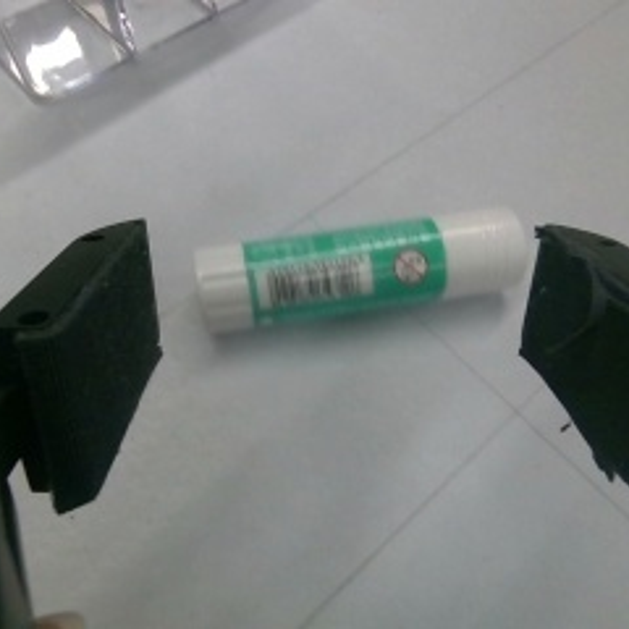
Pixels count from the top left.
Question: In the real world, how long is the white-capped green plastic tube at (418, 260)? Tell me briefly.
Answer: The longest side of the white-capped green plastic tube at (418, 260) is approximately 0.095 m.

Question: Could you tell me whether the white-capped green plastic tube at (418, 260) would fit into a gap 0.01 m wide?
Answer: No.

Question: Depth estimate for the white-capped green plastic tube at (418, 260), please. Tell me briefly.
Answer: The camera sees the white-capped green plastic tube at (418, 260) at a depth of 0.162 m.

